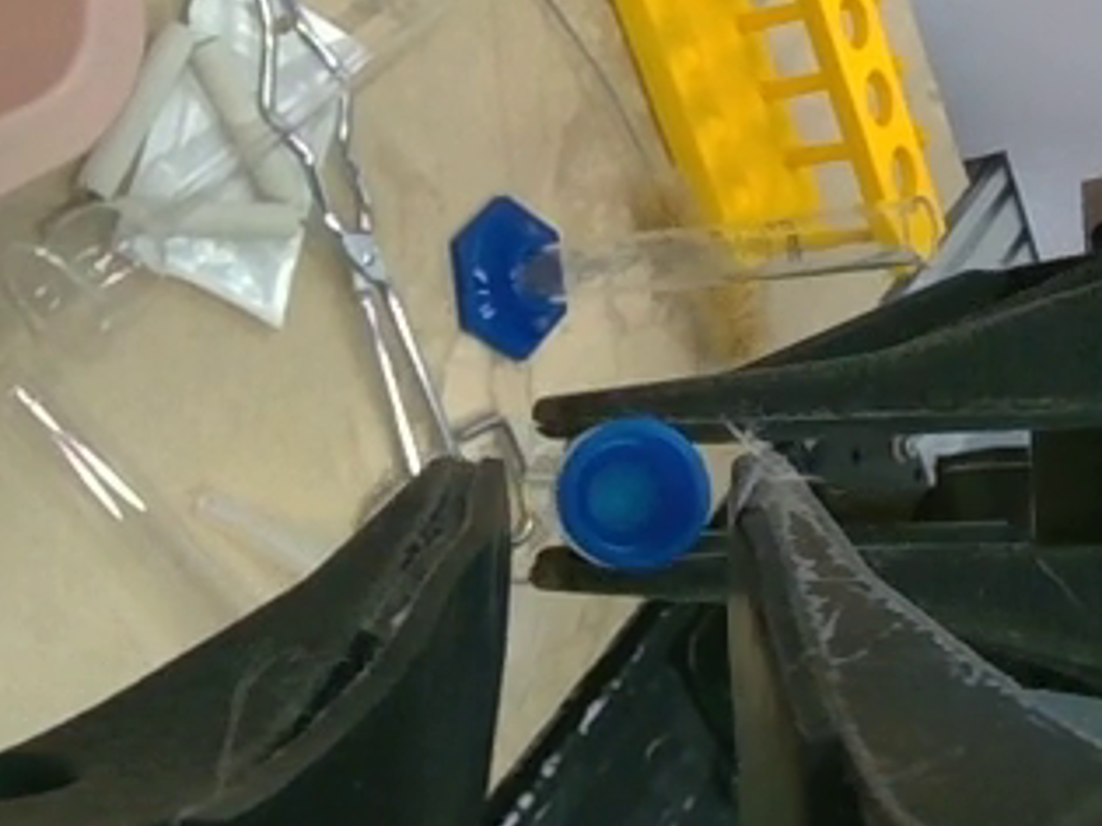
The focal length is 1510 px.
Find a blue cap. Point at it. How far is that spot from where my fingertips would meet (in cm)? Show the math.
Where the fingertips would meet: pixel (615, 486), depth ≈ 14.8 cm
Blue cap: pixel (634, 488), depth ≈ 13.0 cm
Ahead = object depth - fingertip depth = 13.0 - 14.8 = -1.8 cm
Right of the fingertips ≈ 0.3 cm
Down from the fingertips ≈ -0.3 cm
Distance = sqrt(ahead^2 + right^2 + down^2) = sqrt((-1.8)^2 + 0.3^2 + (-0.3)^2) = 1.8 cm
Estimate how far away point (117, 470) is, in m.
0.404
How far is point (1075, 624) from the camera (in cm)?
16.0
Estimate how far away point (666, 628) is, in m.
0.573
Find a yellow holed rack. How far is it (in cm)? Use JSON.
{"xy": [788, 127], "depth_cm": 66.0}
